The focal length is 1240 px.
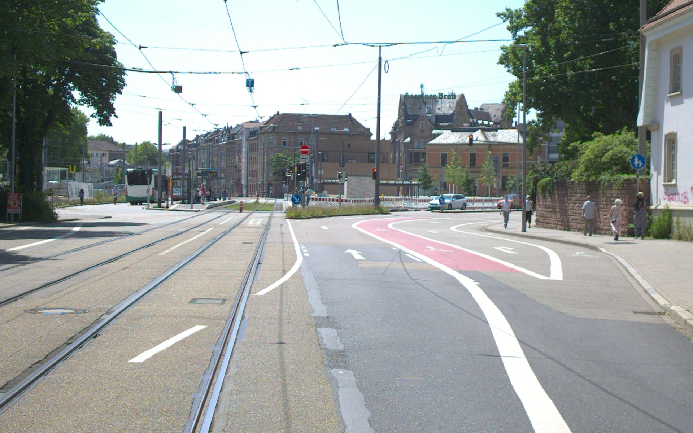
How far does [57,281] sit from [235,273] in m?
3.89

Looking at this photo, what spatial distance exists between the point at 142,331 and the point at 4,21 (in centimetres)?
3640

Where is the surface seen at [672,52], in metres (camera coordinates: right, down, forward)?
(12.49, -6.03, 47.09)

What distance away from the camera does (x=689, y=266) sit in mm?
30123

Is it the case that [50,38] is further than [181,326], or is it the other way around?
[50,38]

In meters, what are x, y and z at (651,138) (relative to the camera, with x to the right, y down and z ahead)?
(12.49, -2.98, 50.33)

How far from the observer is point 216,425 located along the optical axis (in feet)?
26.2

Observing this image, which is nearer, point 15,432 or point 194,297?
point 15,432

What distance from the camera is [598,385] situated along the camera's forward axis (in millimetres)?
10853

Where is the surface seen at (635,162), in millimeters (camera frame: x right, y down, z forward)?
(12382, -2073, 52559)

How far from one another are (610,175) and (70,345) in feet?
142

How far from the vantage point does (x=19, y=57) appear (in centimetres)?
4238

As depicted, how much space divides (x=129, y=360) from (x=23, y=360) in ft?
2.94

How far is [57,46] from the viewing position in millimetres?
44318

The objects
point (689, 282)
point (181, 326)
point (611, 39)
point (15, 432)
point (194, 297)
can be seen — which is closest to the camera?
point (15, 432)

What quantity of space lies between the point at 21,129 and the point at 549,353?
49.0m

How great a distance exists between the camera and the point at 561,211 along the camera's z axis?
203 ft

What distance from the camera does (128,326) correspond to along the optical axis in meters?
13.3

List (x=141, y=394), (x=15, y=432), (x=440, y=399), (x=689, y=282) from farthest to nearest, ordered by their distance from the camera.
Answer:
(x=689, y=282), (x=440, y=399), (x=141, y=394), (x=15, y=432)

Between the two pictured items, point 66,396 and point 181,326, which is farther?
point 181,326

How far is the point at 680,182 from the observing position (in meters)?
45.7

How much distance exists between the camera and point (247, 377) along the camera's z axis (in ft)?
32.8

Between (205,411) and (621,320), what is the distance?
1000 cm
